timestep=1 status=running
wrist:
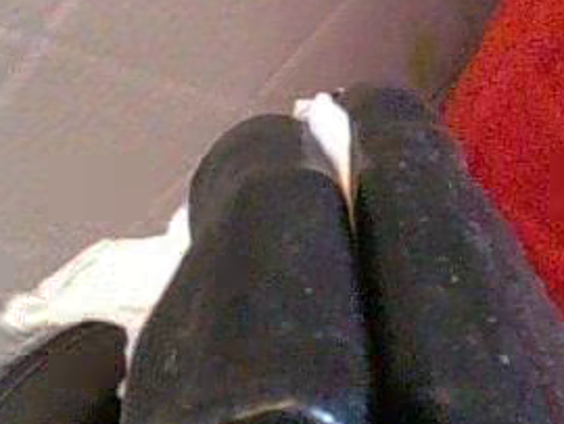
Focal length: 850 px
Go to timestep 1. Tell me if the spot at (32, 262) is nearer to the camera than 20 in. yep
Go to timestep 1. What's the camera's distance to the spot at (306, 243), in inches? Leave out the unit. 2.4
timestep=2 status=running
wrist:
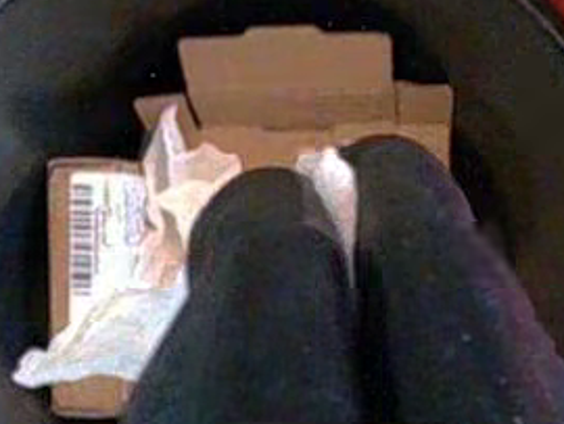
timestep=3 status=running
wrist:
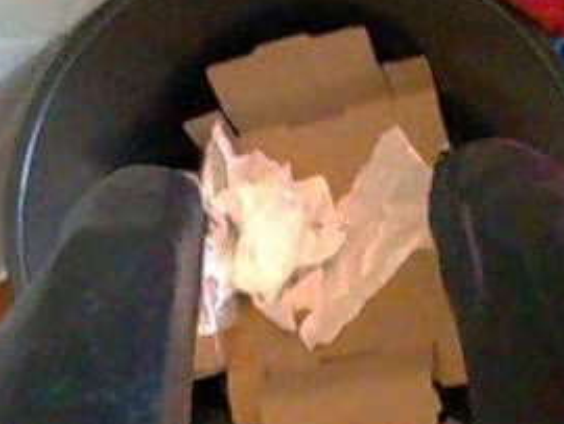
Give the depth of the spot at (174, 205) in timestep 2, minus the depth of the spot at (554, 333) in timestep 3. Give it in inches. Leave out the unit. 14.8
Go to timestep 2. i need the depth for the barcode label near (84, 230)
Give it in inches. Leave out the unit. 16.4
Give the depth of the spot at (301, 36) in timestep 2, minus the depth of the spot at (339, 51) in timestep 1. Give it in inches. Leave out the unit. 3.2
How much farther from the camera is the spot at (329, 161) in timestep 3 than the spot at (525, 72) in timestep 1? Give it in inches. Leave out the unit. 11.6
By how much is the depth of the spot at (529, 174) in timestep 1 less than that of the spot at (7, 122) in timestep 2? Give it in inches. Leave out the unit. 3.8
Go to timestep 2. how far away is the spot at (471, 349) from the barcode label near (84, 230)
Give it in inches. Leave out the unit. 14.7
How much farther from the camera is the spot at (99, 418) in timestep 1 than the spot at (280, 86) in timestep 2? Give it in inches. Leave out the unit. 3.7
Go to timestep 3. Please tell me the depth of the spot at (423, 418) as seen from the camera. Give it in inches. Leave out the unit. 18.0
